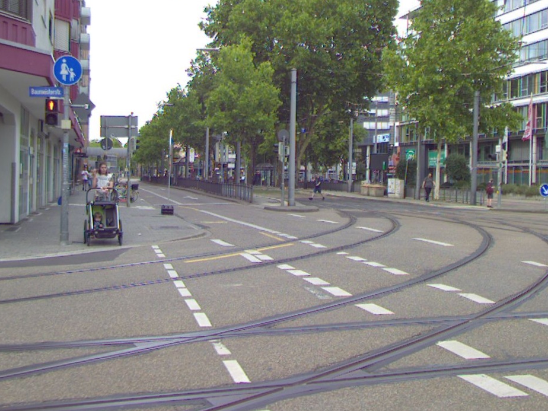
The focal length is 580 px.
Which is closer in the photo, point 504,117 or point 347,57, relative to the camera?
point 504,117

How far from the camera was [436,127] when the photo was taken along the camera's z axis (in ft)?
122

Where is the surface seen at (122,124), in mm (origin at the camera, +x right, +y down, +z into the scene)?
(-7324, -3722, 27469)

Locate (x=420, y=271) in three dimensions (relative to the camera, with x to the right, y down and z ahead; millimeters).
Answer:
(2317, 1006, 9657)

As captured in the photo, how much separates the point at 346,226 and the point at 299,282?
8.51 m

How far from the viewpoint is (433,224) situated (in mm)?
18203

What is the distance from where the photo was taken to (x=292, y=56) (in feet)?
165

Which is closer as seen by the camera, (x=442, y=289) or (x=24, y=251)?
(x=442, y=289)

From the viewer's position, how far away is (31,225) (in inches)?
577

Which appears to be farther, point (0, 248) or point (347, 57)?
point (347, 57)

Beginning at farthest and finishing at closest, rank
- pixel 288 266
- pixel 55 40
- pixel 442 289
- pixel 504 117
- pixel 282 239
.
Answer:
pixel 504 117
pixel 55 40
pixel 282 239
pixel 288 266
pixel 442 289

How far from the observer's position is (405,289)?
7988 mm

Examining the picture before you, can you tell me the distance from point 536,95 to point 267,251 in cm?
6077

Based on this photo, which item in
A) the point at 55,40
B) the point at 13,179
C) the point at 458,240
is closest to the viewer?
the point at 458,240

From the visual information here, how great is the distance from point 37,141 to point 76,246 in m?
13.3

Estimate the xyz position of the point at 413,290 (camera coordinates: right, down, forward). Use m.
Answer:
(1.80, 1.06, 7.94)

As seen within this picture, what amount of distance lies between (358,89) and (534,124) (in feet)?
66.0

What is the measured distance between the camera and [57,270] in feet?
27.7

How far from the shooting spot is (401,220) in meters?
19.2

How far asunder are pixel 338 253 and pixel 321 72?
142 feet

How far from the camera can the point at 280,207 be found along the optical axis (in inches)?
999

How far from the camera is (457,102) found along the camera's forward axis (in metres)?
39.0

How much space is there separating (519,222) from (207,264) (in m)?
14.0
